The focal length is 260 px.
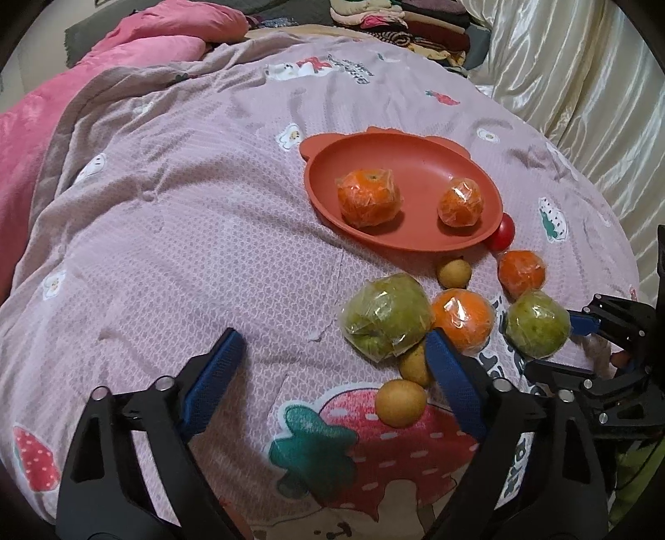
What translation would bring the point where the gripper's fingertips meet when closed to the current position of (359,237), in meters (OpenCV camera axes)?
(0.016, -0.051, 0.014)

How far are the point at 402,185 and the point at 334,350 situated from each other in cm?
14.0

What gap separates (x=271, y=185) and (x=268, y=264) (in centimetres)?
6.5

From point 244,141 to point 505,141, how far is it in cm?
32.7

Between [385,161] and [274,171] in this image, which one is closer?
[274,171]

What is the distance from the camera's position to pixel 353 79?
33.8 centimetres

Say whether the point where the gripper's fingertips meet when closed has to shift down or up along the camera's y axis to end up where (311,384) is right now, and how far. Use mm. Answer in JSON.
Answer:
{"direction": "down", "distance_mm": 23}

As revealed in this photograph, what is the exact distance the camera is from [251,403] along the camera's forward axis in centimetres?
10.2

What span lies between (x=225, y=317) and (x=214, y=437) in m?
0.061

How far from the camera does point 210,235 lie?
15.2 centimetres

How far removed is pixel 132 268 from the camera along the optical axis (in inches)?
5.00

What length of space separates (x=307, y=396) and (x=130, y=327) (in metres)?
0.102

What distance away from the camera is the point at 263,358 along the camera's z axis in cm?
11.4

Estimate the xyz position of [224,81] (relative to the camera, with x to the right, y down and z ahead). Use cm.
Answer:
(-16.1, -27.6, 28.3)

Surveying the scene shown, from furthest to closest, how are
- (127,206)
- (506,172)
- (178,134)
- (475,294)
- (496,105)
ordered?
(496,105) → (506,172) → (178,134) → (127,206) → (475,294)

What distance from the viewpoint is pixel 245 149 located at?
0.183 metres

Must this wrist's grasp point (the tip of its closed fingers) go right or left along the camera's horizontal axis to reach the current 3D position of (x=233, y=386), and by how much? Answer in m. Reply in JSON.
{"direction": "left", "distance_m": 0.046}

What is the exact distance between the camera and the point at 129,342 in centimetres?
10.1

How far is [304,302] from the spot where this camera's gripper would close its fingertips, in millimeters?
22

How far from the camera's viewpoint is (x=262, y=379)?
109 mm

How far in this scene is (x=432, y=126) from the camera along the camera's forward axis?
0.257 metres

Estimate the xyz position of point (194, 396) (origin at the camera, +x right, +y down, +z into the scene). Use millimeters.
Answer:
(-43, 41, 65)

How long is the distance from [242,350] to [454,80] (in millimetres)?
679

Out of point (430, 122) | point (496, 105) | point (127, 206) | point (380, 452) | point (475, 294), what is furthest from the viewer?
point (496, 105)

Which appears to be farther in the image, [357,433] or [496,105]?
[496,105]

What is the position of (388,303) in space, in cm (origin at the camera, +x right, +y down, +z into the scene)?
(2.5, 1.6, 11.1)

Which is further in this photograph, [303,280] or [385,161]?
[385,161]
